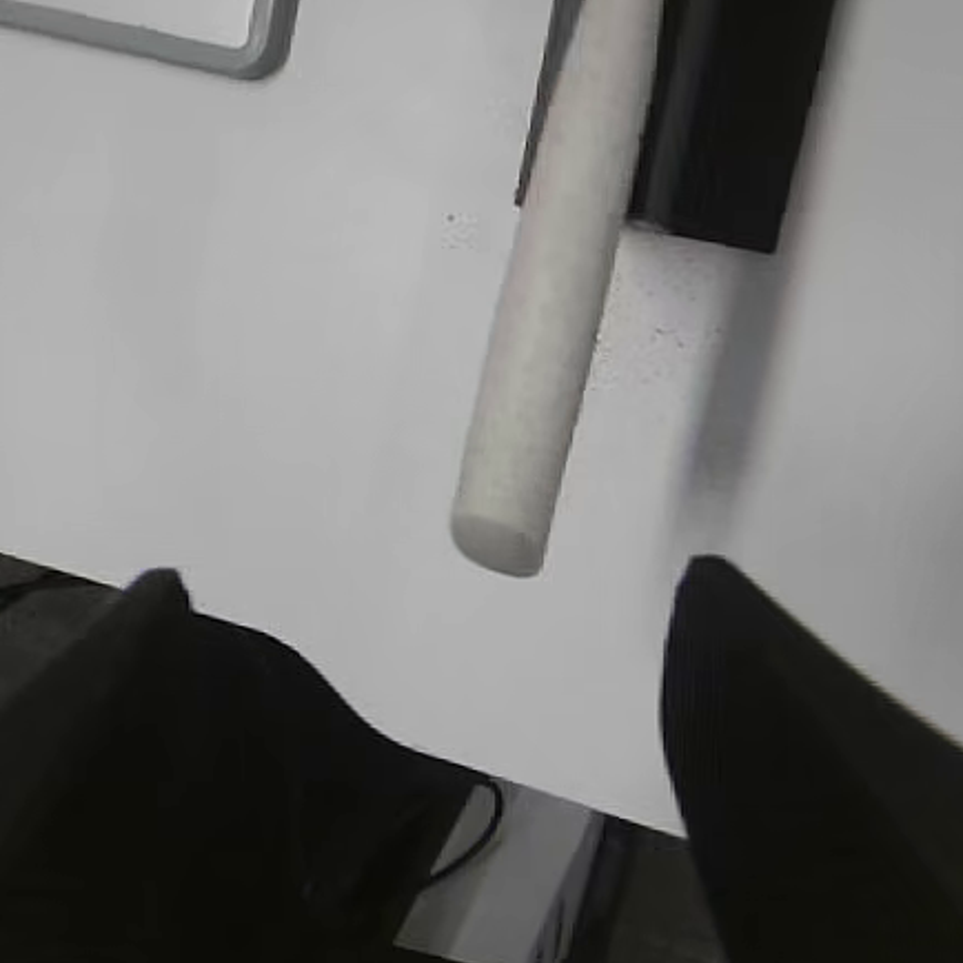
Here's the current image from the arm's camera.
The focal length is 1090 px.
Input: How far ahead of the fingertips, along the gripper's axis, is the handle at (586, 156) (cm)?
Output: 9.1 cm
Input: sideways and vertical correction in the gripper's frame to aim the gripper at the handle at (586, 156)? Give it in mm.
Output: 28 mm to the right; 37 mm up
